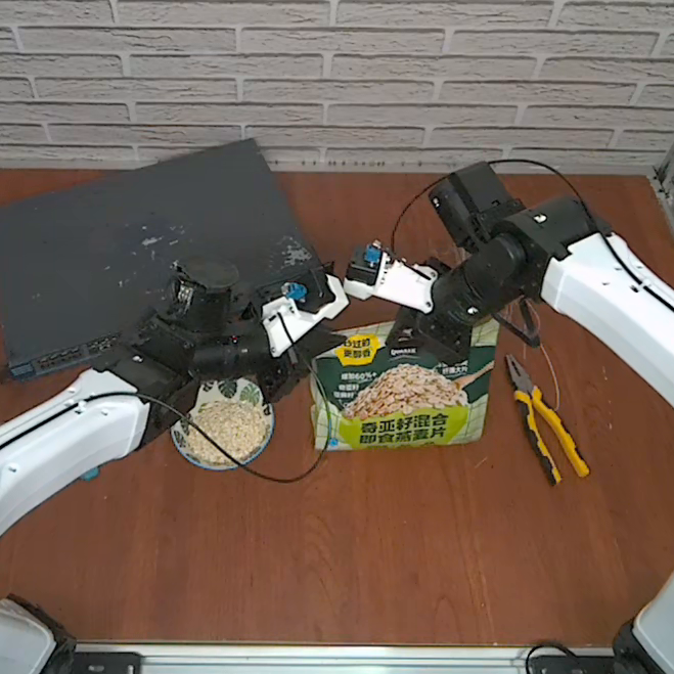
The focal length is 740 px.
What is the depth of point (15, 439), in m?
0.516
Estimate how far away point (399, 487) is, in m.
0.897
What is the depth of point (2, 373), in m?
0.959
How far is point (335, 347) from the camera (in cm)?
81.0
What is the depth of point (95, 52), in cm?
109.7
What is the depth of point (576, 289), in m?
0.570
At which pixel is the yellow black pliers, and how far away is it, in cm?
(531, 400), 95.4 cm
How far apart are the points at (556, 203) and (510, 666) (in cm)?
52.3
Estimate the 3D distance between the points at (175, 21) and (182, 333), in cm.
56.7
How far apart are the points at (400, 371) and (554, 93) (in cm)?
57.1
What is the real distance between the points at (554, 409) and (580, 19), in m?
0.548
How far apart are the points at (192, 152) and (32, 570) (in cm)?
67.2
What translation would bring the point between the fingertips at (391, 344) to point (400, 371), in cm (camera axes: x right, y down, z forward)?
1.4, 3.5, 2.5
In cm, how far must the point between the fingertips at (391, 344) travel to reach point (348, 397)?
7.9
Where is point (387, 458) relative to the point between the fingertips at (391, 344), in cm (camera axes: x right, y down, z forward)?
0.8, 15.4, 9.0
